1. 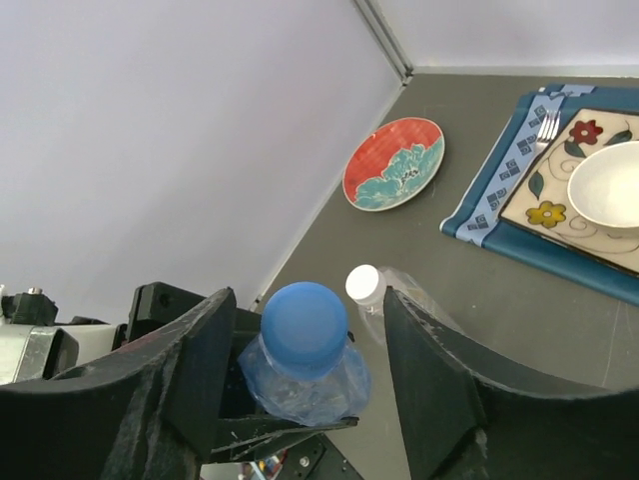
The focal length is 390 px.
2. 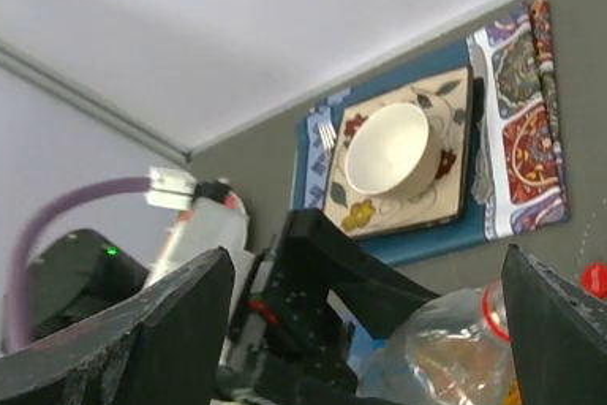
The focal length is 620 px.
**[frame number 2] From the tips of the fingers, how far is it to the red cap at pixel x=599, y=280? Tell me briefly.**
approx 44.2 cm

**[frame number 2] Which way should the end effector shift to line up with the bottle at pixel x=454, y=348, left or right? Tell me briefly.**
Right for the bottle at pixel x=454, y=348.

